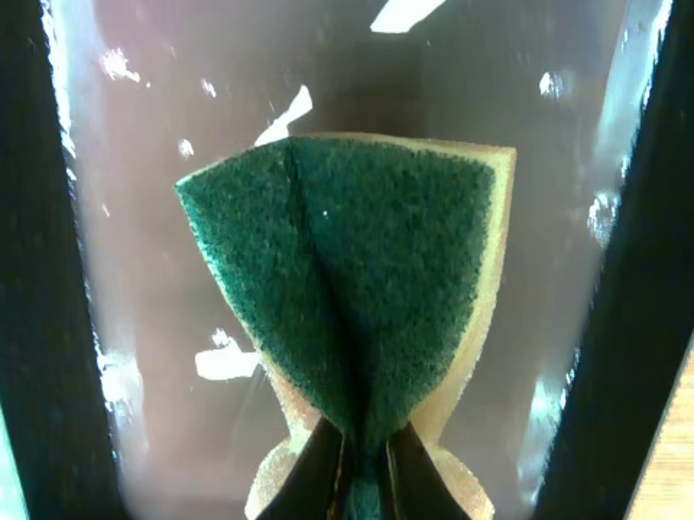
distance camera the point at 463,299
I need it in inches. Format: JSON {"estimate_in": 3.4}
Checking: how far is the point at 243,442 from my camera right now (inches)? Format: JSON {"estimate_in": 7.2}
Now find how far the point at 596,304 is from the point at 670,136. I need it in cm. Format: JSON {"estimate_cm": 5.7}
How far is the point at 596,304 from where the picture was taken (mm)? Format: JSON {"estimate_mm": 155}
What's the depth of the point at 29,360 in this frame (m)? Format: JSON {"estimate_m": 0.138}
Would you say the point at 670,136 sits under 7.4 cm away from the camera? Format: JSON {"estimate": false}
